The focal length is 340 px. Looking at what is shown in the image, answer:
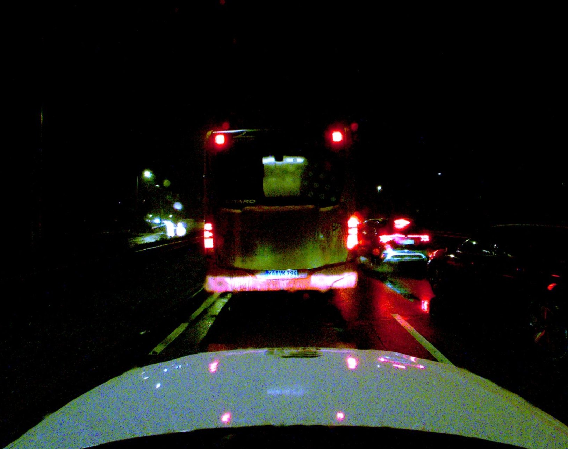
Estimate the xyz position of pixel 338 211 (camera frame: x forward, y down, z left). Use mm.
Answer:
(5497, -216, -888)

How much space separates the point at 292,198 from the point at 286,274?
4.04 feet

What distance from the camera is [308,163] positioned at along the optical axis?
554 centimetres

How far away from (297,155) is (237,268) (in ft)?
6.76

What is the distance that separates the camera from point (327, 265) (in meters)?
5.52

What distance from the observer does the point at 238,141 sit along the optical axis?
5.51 meters

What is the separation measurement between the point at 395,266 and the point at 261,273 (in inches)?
228

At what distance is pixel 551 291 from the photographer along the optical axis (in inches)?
142

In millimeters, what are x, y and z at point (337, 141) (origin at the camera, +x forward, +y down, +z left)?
(5441, -1328, -857)

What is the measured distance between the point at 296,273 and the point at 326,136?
2260 mm

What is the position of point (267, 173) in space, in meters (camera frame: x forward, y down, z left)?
(5.52, -0.81, 0.27)

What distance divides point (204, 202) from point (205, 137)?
1.06m

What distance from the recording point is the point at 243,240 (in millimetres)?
5509

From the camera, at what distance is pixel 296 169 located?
547 cm

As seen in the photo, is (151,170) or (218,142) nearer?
(218,142)

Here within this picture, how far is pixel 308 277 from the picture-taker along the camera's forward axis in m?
5.49

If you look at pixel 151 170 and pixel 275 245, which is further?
pixel 151 170

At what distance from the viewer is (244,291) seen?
5.53 meters

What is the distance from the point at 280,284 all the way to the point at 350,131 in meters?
2.75

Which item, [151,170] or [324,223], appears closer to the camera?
[324,223]

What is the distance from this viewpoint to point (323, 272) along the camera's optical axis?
5.50 m
